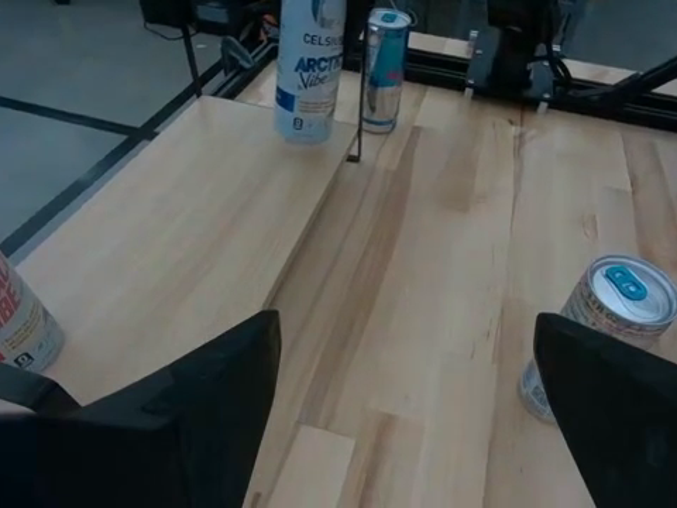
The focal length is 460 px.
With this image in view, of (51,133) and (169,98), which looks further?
(169,98)

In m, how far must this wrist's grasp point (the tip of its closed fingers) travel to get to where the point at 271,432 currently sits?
0.26

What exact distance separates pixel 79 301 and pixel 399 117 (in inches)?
17.66

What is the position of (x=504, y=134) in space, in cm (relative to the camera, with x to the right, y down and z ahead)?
(22.5, -16.1, 60.1)

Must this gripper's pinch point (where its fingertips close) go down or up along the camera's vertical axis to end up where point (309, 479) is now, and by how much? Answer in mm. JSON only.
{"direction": "down", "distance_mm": 132}

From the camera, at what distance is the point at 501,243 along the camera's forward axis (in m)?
0.46

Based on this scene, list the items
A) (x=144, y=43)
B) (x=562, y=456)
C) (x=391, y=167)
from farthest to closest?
(x=144, y=43) > (x=391, y=167) > (x=562, y=456)

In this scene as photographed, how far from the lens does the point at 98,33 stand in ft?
10.61

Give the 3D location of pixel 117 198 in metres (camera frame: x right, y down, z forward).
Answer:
(-0.200, -0.051, 0.435)

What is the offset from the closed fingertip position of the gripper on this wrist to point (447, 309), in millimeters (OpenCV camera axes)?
(79, 30, 296)

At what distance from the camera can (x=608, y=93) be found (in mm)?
612

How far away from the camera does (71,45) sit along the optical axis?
3.08m

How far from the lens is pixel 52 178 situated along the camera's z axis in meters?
2.13

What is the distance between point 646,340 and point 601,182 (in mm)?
355

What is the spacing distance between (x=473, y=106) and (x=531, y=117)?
84mm

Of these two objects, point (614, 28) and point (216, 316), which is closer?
point (216, 316)

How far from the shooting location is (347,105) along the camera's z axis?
0.65 meters

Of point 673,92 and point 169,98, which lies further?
point 169,98

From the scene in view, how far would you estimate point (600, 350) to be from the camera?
0.260 ft

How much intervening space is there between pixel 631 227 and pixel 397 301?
288 millimetres

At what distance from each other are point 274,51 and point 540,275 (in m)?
0.56

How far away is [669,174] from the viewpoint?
54.6cm

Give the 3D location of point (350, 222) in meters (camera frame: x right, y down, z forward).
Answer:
(0.014, -0.033, 0.482)

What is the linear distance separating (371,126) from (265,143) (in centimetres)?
16.0

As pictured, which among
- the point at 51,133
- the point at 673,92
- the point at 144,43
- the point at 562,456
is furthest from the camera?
the point at 144,43

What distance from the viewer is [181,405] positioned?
6.4 cm

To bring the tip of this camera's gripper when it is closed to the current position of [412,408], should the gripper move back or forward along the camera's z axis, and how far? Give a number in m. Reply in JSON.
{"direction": "forward", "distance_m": 0.233}
